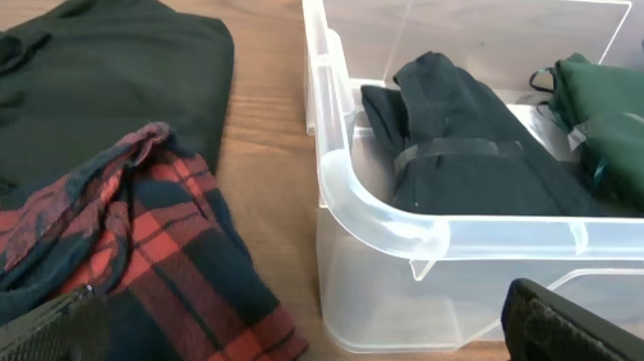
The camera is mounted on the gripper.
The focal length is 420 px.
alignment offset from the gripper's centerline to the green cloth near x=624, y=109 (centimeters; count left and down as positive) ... -24.0, 2.9
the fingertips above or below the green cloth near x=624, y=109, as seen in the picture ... below
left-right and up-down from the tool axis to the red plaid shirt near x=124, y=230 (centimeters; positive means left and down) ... 7.9, 4.3
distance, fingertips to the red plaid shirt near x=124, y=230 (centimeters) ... 12.4
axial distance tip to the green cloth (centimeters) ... 21.5
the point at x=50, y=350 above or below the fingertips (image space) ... below
